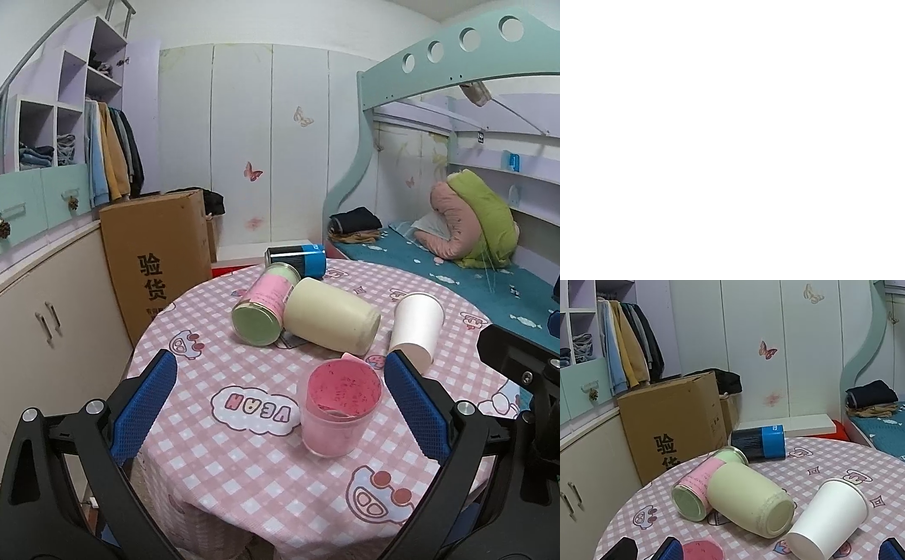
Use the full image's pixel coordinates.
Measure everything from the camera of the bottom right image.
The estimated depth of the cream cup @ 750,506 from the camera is 29 cm.
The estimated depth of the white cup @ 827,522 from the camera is 24 cm.
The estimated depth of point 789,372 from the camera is 174 cm.
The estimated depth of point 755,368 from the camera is 177 cm.
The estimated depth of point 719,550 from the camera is 22 cm.
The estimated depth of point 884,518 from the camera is 28 cm.
